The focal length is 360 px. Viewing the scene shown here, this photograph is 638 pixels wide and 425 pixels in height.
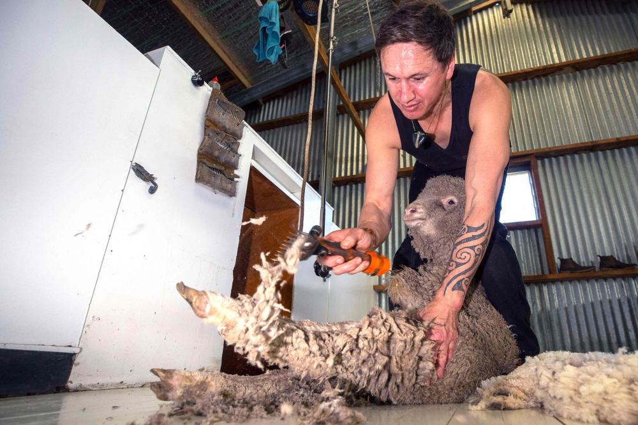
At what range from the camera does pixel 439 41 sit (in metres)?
1.48

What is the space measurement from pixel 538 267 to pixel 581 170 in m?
1.72

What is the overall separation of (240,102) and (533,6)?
597cm

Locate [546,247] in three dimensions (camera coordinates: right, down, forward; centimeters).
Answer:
(331, 51, 530)

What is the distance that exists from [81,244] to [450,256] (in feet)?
5.04

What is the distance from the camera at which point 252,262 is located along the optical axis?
11.8 ft

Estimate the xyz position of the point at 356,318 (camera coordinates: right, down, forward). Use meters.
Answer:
(0.51, 1.43, 4.91)

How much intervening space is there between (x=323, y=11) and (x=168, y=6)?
8.04ft

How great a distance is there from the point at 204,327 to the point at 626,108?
6.97 m

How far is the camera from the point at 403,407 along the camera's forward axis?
98 cm

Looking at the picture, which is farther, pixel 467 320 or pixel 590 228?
pixel 590 228

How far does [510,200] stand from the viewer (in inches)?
231

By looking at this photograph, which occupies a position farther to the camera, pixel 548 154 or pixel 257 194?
pixel 548 154

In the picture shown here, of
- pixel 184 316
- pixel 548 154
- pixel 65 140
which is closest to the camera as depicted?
pixel 65 140

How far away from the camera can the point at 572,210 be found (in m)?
5.45

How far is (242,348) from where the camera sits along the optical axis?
28.9 inches

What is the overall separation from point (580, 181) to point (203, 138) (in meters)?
5.73

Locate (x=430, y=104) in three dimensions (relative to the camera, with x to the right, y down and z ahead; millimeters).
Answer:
(497, -477, 1618)

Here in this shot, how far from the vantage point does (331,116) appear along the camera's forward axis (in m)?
6.76

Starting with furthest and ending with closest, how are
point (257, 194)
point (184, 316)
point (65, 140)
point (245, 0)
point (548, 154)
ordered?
point (548, 154), point (245, 0), point (257, 194), point (184, 316), point (65, 140)

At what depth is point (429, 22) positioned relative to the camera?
1480mm

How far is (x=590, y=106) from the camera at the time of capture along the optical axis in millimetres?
5934
